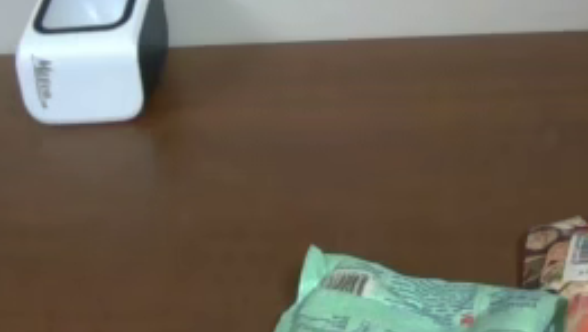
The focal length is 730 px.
is the point at (277, 111) nearer to camera compared to the point at (7, 321)
Yes or no?
No.

Which is farther from the spot the photo was taken from, the point at (360, 32) or the point at (158, 126)? Use a full sentence.
Seen from the camera, of the point at (360, 32) and the point at (158, 126) the further one is the point at (360, 32).

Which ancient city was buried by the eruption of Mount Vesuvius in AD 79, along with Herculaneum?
Pompeii

is the point at (402, 19) behind the point at (12, 303) depth-wise
Yes or no?
Yes.

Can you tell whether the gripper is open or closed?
No, no gripper is visible

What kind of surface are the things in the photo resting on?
A brown, wood-like tabletop

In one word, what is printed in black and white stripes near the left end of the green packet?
Barcode

Is the white scanner at (93, 41) more than 0.4 m from where the picture was taken? Yes or no?
Yes.

